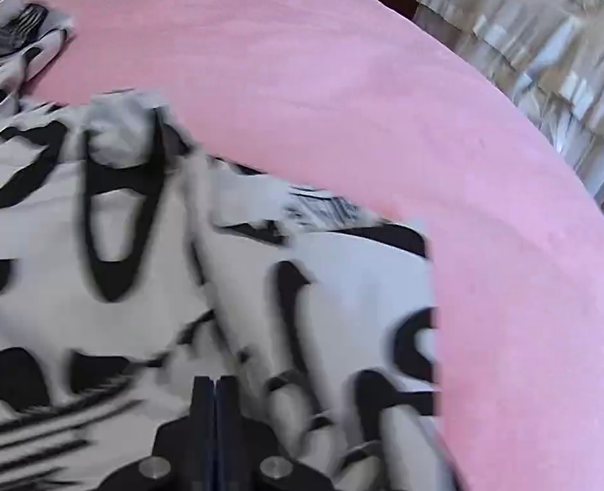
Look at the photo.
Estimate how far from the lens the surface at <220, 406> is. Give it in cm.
I'd say 9.8 cm.
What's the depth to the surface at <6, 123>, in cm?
I'd estimate 18.0 cm.
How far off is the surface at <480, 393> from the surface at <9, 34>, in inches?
Around 17.1 in.
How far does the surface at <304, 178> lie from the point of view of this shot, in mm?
Roughly 227 mm from the viewpoint.
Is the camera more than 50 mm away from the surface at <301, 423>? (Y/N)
Y.
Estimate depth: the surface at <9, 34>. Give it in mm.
Roughly 250 mm.
